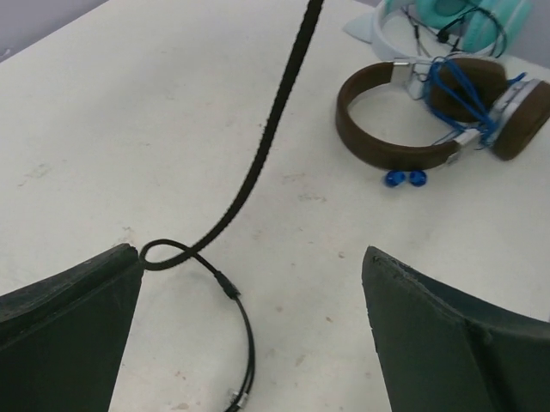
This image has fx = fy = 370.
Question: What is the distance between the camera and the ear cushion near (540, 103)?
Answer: Roughly 0.361 meters

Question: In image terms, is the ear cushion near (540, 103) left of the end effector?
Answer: No

